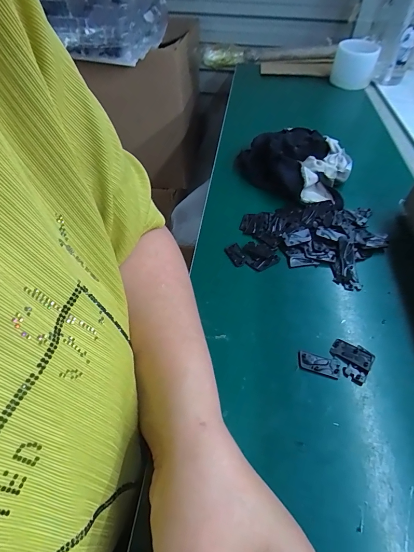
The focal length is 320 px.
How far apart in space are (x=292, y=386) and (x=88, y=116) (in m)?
0.243

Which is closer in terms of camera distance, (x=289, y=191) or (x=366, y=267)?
(x=366, y=267)

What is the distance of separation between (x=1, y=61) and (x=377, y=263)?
1.197 ft

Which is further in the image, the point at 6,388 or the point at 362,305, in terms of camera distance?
the point at 362,305

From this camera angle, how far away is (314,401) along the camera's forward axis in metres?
0.260

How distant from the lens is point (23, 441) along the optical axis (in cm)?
13.8

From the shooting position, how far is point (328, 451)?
9.33 inches

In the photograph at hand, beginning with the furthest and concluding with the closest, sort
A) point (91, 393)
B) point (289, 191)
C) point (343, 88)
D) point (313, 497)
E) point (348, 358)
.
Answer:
1. point (343, 88)
2. point (289, 191)
3. point (348, 358)
4. point (313, 497)
5. point (91, 393)

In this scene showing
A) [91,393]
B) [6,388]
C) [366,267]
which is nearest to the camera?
[6,388]

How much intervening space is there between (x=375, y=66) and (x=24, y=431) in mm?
853

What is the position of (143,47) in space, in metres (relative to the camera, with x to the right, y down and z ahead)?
(-0.152, -0.547, 0.776)

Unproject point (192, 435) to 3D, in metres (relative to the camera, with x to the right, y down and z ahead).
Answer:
(-0.008, 0.084, 0.172)

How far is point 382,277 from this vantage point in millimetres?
349

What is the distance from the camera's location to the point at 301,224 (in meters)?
0.390

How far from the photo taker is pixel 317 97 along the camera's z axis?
757 millimetres

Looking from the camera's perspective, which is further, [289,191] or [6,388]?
[289,191]

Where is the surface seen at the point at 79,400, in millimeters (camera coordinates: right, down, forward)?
(-62, 61, 158)

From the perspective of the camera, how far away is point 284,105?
0.828m

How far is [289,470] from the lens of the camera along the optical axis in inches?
9.00

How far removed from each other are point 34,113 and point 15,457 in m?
0.152

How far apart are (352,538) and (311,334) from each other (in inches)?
5.84

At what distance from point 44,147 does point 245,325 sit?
218 mm

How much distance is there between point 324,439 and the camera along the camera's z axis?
243 mm
